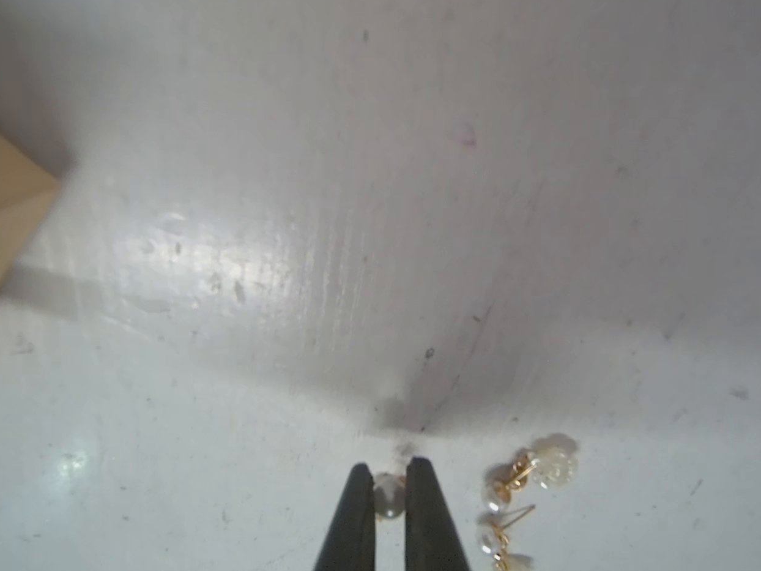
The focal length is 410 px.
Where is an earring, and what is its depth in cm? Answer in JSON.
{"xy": [545, 466], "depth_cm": 10.7}
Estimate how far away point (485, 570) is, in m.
0.126
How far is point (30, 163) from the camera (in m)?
0.075
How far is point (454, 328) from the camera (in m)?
0.091
